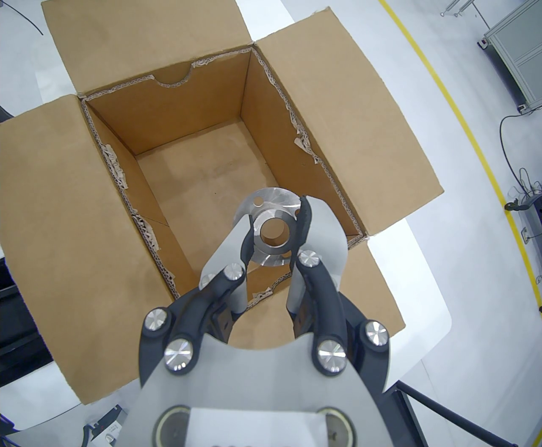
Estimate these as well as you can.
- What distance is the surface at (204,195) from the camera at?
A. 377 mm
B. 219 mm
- A. 377 mm
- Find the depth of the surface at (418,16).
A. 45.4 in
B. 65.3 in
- B. 65.3 in
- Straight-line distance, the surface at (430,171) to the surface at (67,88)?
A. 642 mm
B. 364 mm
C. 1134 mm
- A. 642 mm
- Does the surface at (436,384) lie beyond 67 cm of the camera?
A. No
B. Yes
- B. Yes
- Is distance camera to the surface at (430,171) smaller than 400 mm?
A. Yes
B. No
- A. Yes
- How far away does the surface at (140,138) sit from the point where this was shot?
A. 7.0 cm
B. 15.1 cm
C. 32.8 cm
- C. 32.8 cm
